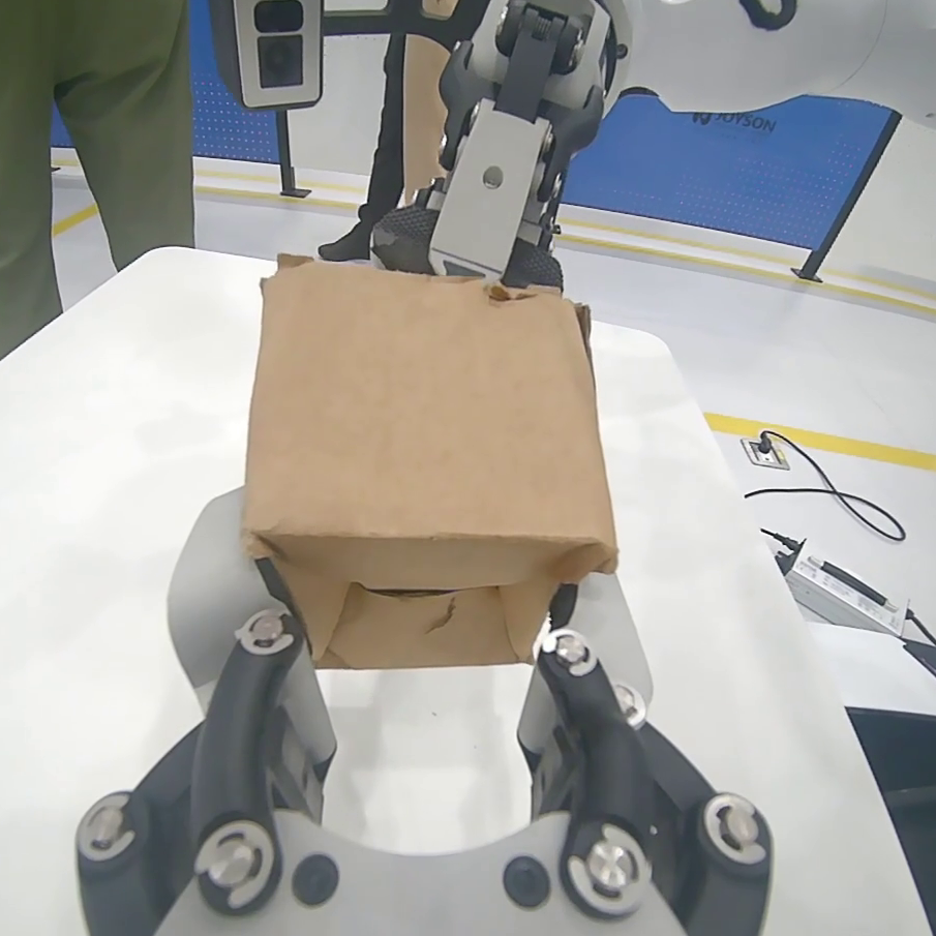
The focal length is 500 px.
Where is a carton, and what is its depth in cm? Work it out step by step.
Position in the image: (427, 431)
Edges: (246, 459), (608, 485)
Span in pixels = √((608 - 246)² + (485 - 459)²) = 363 px
True span ≈ 7.3 cm
Depth = focal length × true span / span in pixels = 500 × 7.3 / 363 = 10.1 cm
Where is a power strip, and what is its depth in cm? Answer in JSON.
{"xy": [839, 590], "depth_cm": 104.6}
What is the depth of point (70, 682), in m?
0.22
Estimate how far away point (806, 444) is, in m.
1.59
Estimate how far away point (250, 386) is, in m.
0.39
